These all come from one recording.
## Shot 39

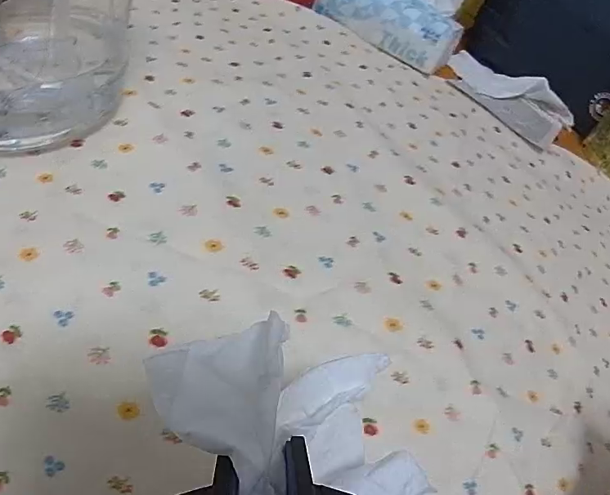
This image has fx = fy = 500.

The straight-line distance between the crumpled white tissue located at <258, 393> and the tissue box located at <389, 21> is 17 in.
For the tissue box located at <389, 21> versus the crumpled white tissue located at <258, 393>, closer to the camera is the crumpled white tissue.
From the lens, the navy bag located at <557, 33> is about 21 in away.
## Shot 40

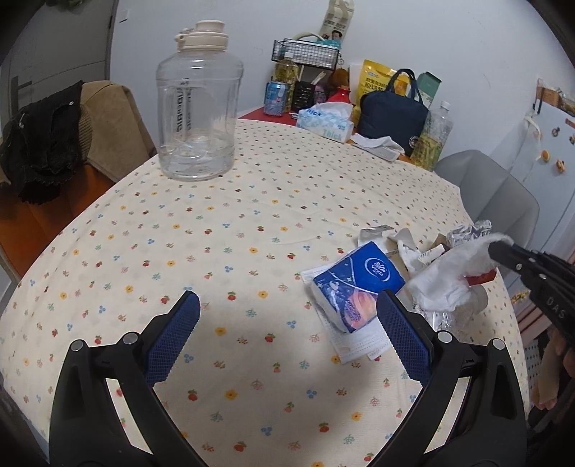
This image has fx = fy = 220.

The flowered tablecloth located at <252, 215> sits 10 in from the camera.
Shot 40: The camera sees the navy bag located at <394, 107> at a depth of 21 in.
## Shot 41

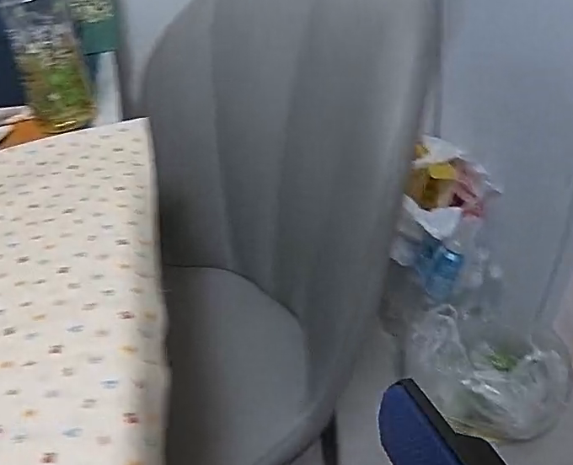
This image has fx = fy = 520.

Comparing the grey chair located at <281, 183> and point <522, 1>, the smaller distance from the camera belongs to the grey chair located at <281, 183>.
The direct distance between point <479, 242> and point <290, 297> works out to 23 in.
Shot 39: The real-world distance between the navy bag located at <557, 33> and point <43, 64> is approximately 22 in.
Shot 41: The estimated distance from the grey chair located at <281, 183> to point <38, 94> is 13 in.
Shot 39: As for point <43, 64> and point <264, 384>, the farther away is point <43, 64>.
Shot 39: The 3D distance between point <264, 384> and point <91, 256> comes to 4 in.
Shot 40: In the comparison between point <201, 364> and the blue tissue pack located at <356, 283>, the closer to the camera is point <201, 364>.
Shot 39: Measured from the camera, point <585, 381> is 10 in away.
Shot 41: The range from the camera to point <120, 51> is 38 in.
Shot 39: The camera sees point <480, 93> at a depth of 20 in.
